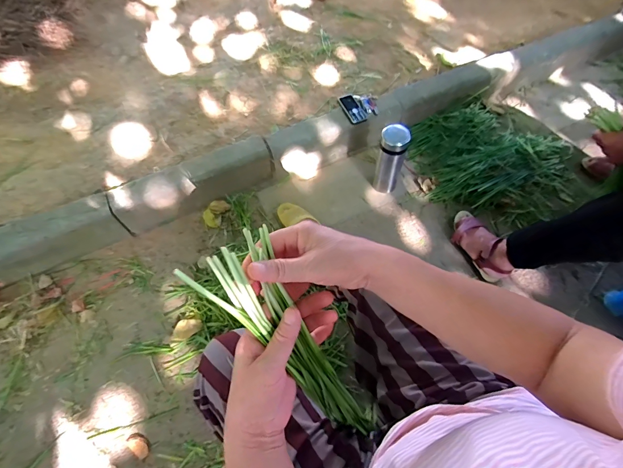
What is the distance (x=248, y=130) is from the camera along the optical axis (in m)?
1.204

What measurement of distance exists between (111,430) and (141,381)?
4.69 inches

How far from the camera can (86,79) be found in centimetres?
132.7

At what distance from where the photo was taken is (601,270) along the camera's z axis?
39.23 inches

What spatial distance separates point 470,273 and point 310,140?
2.141 feet

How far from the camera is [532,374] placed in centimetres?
33.1

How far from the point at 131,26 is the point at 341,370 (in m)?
1.679

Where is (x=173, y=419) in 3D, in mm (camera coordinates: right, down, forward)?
(-349, 470, 849)

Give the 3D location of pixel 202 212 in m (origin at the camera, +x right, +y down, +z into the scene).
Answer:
(-0.367, -0.072, 1.126)

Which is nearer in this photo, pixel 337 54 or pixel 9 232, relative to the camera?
pixel 9 232

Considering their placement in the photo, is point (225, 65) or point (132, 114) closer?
point (132, 114)

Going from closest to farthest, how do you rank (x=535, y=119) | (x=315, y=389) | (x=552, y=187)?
(x=315, y=389), (x=552, y=187), (x=535, y=119)

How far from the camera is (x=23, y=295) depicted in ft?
3.250

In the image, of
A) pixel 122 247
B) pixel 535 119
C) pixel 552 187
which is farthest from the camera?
pixel 535 119

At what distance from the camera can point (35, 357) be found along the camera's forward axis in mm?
905

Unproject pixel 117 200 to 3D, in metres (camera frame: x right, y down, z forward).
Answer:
(-0.568, -0.099, 0.985)

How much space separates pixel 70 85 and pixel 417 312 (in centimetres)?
157.9

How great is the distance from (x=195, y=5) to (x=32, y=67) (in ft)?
2.526

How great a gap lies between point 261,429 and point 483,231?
0.922 meters

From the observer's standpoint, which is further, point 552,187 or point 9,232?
point 552,187

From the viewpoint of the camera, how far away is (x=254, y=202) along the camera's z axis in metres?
1.148

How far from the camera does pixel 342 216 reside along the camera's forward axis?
44.14 inches

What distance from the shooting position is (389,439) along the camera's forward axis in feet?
1.409
